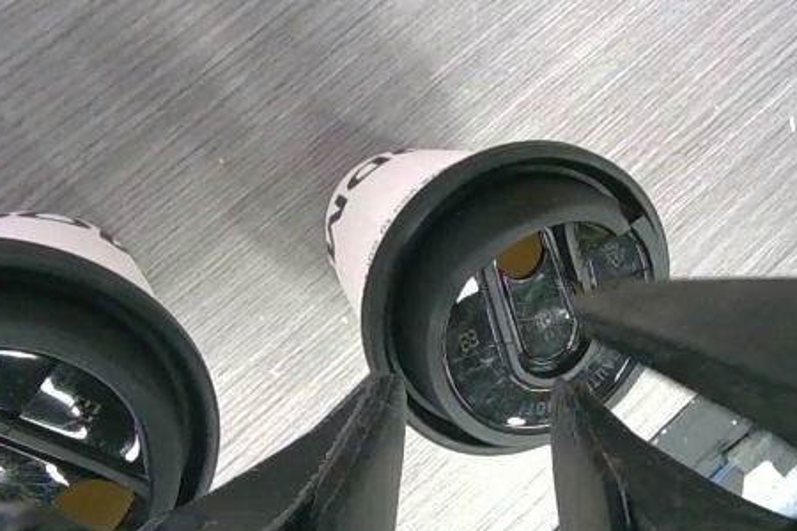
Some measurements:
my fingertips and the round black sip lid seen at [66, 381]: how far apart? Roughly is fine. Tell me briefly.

It's 8 centimeters.

